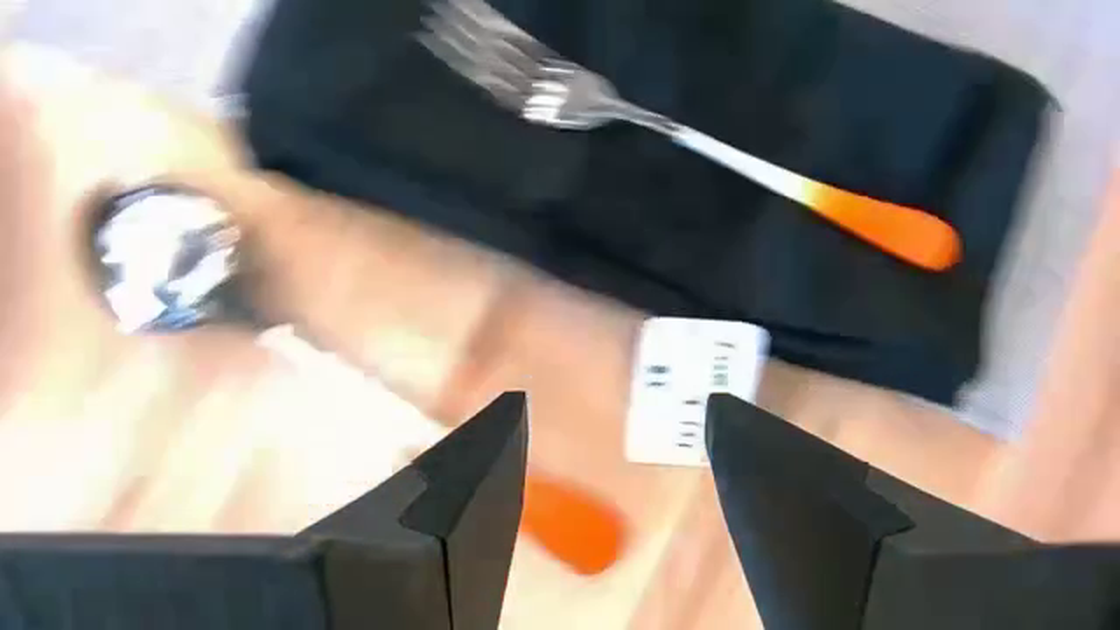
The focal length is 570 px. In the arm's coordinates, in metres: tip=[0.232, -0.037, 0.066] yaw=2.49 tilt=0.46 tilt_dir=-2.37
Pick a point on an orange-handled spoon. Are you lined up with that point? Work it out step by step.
Orange-handled spoon: pixel (160, 263)
Spot straight below the gripper: (579, 404)
Offset right in the image ~ -0.135 m
Offset up in the image ~ 0.045 m
Image right, in the arm's axes = (cos(yaw), sin(yaw)) = (cos(2.49), sin(2.49)) = (-0.795, 0.606)
Image up, in the arm's axes = (-sin(yaw), cos(yaw)) = (-0.606, -0.795)
Move = offset right * image right + offset up * image up = -0.135 * (-0.795, 0.606) + 0.045 * (-0.606, -0.795) = (0.080, -0.118) m
New position = tip + move = (0.232, -0.037) + (0.080, -0.118) = (0.312, -0.155) m
Distance to move = sqrt(0.080**2 + (-0.118)**2) = 0.143 m
Lined up (within 0.02 m)? 0.143 >= 0.02, so no
